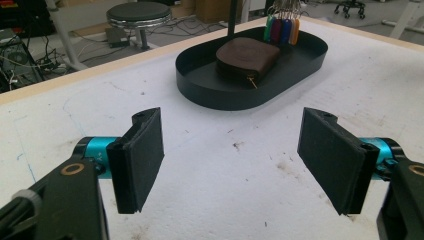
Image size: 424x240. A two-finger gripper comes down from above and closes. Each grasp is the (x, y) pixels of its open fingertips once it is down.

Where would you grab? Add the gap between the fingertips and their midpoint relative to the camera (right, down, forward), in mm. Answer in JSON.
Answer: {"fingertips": [[257, 86], [275, 111]], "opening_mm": 58, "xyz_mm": [73, -28, 291]}

